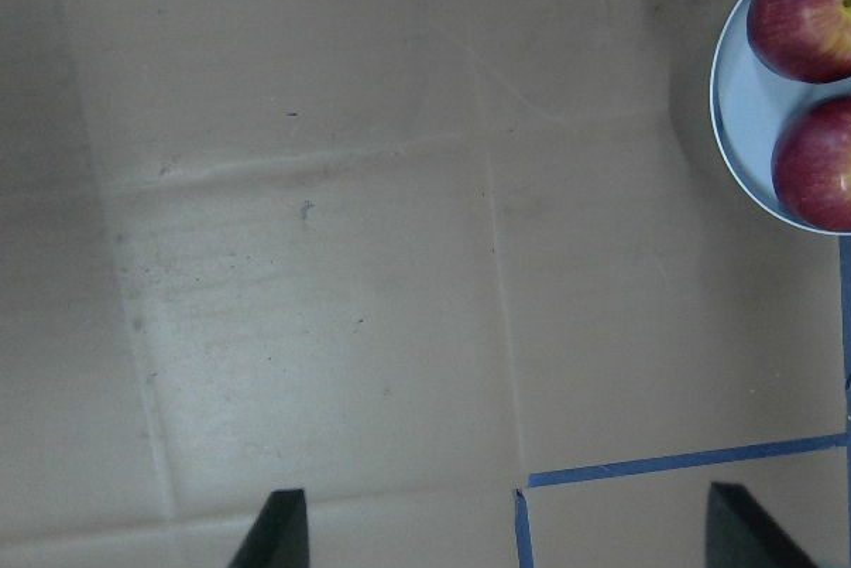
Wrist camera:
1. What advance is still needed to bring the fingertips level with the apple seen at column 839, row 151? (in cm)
21.2
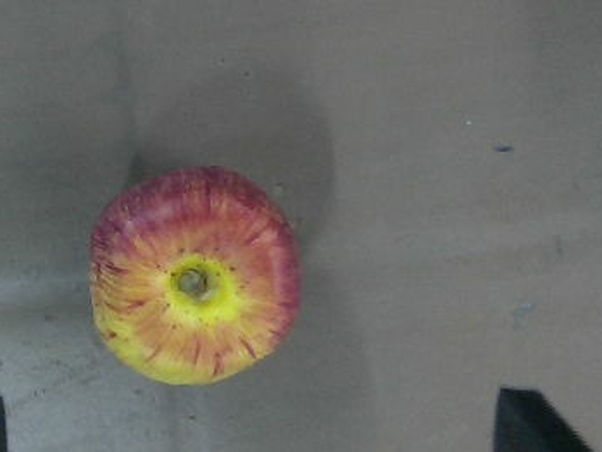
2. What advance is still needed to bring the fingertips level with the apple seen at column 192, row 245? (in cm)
7.9
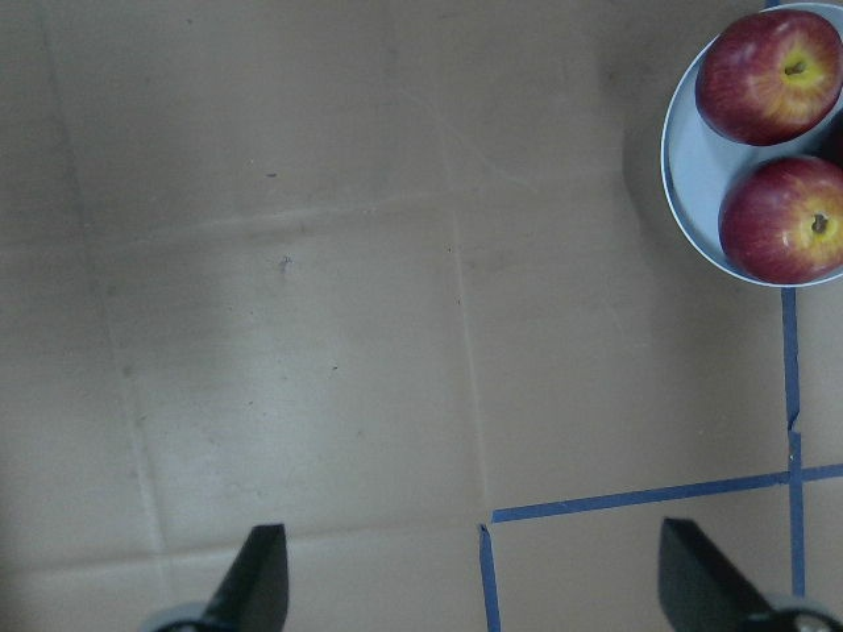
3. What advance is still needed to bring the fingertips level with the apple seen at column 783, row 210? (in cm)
21.1
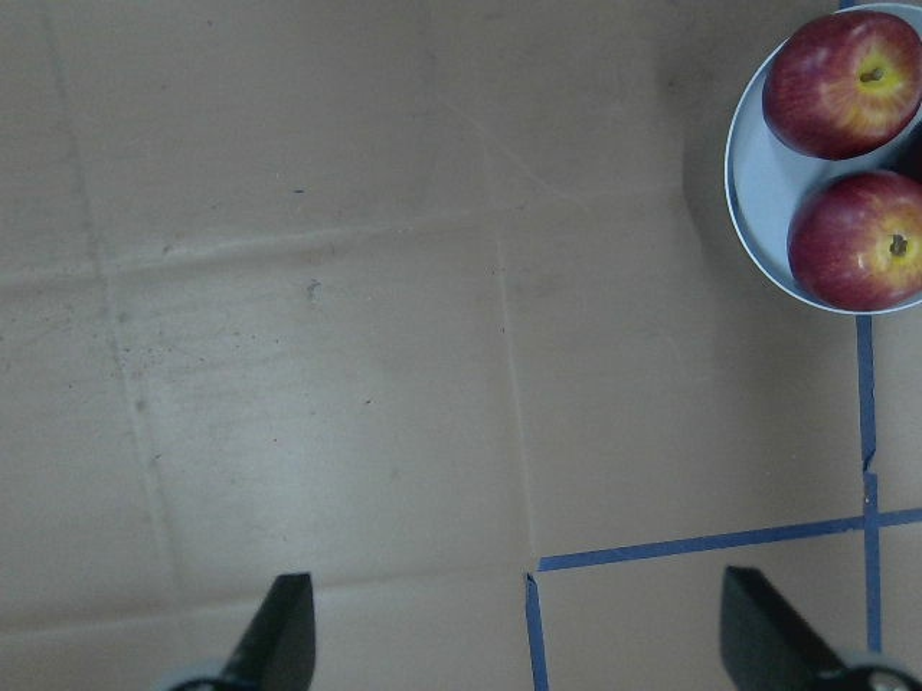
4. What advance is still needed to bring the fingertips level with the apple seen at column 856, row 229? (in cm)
21.2
